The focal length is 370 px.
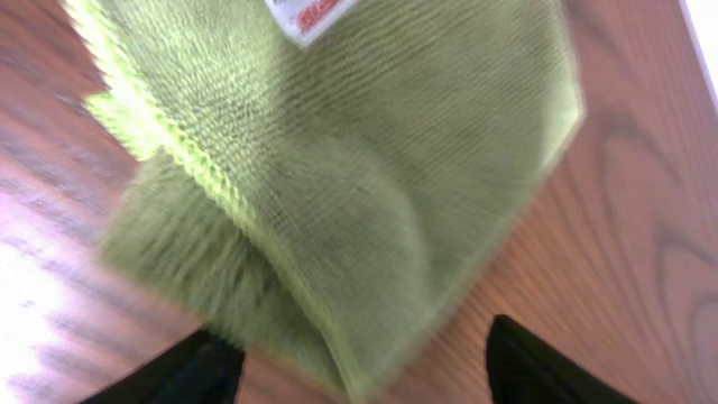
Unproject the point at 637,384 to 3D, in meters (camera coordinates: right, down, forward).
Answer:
(0.212, 0.140, 0.277)

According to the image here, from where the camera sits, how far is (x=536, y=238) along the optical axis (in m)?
0.195

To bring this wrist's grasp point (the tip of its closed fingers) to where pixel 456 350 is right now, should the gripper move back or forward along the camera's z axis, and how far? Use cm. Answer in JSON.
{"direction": "forward", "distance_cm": 8.8}

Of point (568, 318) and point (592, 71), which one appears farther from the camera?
point (568, 318)

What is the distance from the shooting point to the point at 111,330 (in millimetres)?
115

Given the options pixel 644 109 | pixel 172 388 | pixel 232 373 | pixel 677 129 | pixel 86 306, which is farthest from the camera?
pixel 677 129

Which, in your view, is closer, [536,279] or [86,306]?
[86,306]

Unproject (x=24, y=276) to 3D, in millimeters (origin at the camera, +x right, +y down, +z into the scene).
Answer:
(-96, 21, 103)

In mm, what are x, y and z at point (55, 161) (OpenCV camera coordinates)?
(-86, -12, 101)

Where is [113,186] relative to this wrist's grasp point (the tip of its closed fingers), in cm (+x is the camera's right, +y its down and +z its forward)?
(-7.4, -3.8, 1.3)

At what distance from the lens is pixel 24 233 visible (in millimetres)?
101

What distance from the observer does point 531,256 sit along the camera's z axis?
196 millimetres

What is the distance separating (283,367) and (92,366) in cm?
6.3

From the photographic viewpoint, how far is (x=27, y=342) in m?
0.106

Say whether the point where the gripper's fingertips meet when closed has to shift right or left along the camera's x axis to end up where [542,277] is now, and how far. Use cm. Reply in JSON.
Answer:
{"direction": "right", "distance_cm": 10.2}

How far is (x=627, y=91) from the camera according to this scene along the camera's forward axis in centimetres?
20.9

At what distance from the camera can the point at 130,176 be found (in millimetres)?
110

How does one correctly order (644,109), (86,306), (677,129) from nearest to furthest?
(86,306) < (644,109) < (677,129)

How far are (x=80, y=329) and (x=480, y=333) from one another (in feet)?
0.560

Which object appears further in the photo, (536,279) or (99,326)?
(536,279)

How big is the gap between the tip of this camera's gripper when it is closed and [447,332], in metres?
0.098

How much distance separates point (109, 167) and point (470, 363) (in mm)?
182

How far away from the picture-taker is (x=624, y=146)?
21.7 centimetres

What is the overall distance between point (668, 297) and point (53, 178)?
1.226 ft

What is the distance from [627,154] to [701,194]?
10.9 centimetres

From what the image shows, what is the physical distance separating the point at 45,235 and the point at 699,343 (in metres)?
0.452

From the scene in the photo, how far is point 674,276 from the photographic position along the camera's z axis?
274 millimetres
